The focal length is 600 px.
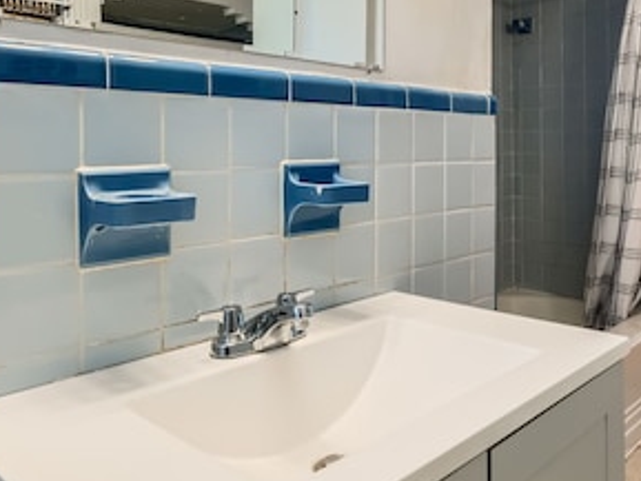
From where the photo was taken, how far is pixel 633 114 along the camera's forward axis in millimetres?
2257

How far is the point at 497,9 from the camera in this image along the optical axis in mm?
2888

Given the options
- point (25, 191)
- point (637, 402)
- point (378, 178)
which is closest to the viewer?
point (25, 191)

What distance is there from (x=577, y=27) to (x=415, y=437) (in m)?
2.65

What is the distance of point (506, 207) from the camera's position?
10.2 feet

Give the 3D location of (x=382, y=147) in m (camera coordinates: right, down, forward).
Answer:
(0.13, -0.19, 1.20)

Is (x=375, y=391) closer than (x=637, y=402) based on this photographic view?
Yes

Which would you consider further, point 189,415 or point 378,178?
point 378,178

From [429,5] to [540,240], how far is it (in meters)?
2.02

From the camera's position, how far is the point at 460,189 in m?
1.39

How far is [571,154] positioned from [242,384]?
243 centimetres

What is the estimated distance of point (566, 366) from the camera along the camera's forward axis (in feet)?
2.72

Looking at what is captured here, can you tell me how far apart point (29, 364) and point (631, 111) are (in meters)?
2.26

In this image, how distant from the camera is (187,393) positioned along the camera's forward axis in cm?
85

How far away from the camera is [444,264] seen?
4.54 ft

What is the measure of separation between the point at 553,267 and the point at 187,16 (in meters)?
2.53

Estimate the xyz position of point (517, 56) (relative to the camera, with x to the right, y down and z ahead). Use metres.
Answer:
(1.05, -0.97, 2.99)

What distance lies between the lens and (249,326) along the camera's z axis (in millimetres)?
956

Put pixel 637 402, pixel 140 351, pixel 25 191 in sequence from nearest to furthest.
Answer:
pixel 25 191 → pixel 140 351 → pixel 637 402

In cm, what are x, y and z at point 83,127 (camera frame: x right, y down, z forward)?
(-31, -15, 83)

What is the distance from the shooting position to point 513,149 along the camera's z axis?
306cm

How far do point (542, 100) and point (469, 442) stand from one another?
2.63 m
